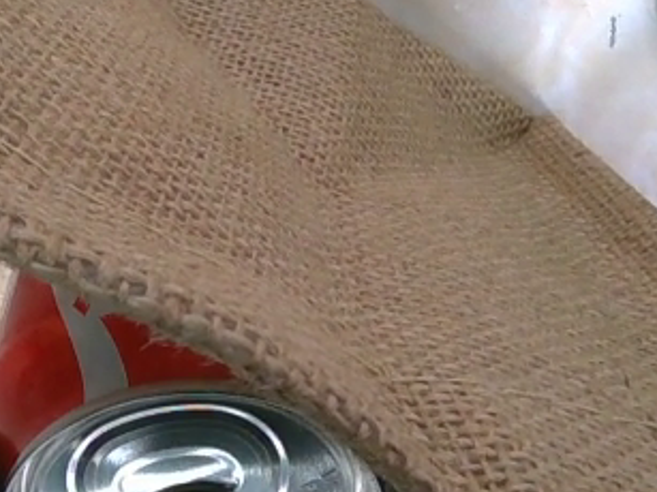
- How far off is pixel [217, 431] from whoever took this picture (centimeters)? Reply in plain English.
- The distance from the camera to pixel [217, 431] is 10.9 centimeters.
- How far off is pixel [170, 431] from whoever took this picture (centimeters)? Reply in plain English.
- The distance from the camera to pixel [170, 431] is 10.7 centimeters.
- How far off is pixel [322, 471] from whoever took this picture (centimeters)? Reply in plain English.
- The distance from the camera to pixel [322, 471] is 11.7 centimeters.
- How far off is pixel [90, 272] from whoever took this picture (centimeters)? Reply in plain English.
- The distance from the camera to pixel [90, 272] is 7.2 centimeters.
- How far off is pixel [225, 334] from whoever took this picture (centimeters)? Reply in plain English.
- The distance from the camera to pixel [225, 334] is 7.8 centimeters.
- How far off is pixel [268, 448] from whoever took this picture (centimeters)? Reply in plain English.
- The distance from the camera to pixel [268, 448] is 11.3 centimeters.
